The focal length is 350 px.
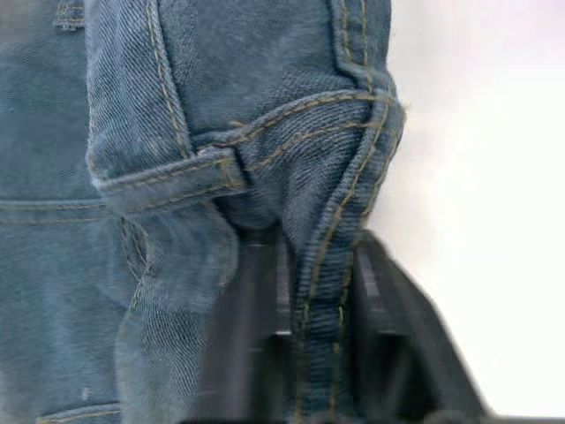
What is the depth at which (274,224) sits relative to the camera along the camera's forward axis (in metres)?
0.087

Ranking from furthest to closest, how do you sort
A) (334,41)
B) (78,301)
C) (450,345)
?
(78,301), (334,41), (450,345)

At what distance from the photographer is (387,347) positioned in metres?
0.062

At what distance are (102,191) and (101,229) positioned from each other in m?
0.048

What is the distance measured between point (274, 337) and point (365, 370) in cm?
2.0

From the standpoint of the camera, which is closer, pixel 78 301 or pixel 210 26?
pixel 210 26

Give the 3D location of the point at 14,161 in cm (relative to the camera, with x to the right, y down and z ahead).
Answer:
(-10.8, -1.9, 14.3)

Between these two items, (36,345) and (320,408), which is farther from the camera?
(36,345)

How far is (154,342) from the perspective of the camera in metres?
0.104

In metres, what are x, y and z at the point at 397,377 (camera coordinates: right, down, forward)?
(0.021, 0.030, 0.063)

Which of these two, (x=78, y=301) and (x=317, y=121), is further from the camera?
(x=78, y=301)

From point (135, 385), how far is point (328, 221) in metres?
0.081

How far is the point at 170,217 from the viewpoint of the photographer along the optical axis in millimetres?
96

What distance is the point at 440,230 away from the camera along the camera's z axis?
3.59 inches

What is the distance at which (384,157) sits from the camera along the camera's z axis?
0.079 meters

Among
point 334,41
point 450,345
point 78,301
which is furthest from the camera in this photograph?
point 78,301

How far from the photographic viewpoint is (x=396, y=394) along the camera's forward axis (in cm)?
6.3

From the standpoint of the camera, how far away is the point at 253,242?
0.086 metres

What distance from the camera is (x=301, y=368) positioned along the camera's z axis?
0.075 meters

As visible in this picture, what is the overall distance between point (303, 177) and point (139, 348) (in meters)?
0.074

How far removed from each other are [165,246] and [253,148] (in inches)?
1.68

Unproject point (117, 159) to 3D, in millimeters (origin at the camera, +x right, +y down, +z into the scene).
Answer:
(-41, -13, 89)

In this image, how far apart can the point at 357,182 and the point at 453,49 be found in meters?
0.054
